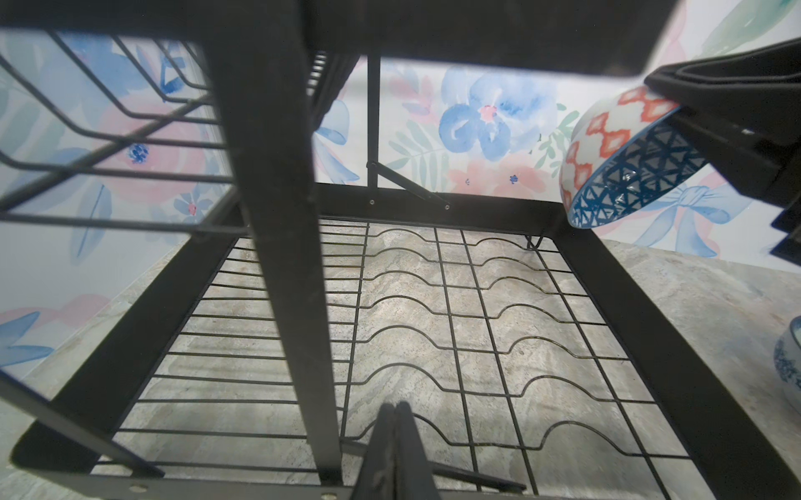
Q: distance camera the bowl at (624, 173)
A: About 22.9 cm from the camera.
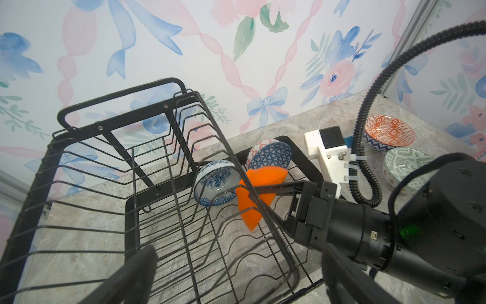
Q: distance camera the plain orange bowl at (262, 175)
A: About 27.7 cm from the camera.
